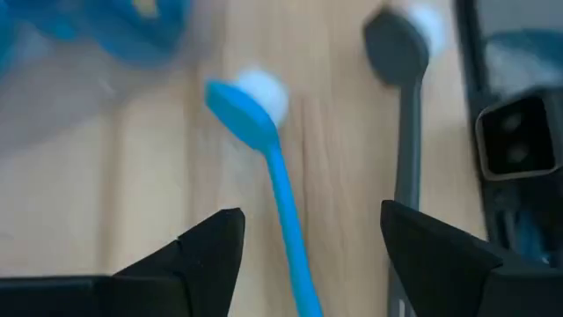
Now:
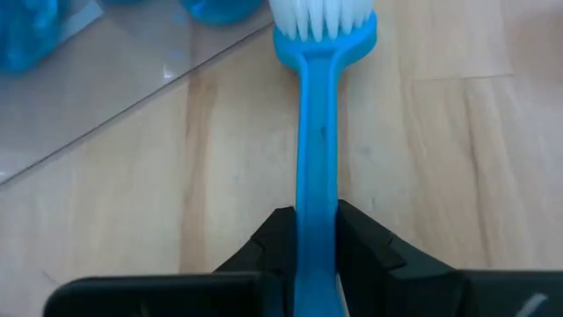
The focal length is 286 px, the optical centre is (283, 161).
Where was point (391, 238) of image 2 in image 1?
on the gripper
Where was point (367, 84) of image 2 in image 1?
hidden
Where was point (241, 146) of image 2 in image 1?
[157, 146]
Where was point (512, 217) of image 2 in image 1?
[329, 192]
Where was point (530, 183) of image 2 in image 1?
[341, 171]
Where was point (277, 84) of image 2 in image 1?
[184, 104]
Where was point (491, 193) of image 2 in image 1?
[317, 177]
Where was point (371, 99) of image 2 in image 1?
hidden
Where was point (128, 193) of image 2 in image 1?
[73, 178]
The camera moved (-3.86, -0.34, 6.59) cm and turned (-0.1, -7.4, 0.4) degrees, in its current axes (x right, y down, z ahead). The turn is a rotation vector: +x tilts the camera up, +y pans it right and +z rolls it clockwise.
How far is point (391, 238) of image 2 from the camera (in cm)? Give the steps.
Same point in image 1: it moves with the camera, so can't triangulate
Estimated depth ≈ 7.3 cm
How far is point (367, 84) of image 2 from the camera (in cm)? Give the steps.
Same point in image 1: hidden, so can't triangulate
Estimated depth ≈ 12.6 cm
